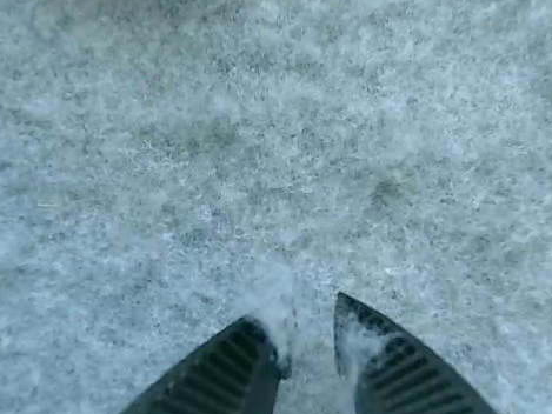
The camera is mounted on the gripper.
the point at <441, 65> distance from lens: 14 cm
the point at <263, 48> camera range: 14 cm
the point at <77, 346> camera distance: 14 cm
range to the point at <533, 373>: 12 cm
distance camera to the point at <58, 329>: 14 cm
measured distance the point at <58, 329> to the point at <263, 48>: 9 cm
